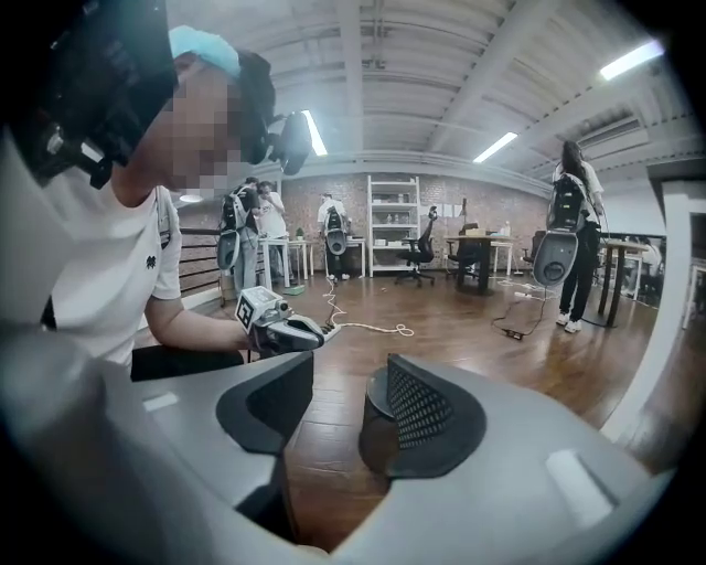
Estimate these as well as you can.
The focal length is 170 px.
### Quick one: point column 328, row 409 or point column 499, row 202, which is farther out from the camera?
point column 499, row 202

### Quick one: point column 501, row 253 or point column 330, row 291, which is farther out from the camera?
point column 501, row 253

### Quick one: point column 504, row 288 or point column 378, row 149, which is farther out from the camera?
point column 378, row 149

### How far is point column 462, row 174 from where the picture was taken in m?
3.18

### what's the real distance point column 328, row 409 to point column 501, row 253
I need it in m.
4.70

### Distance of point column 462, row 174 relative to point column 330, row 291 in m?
4.03

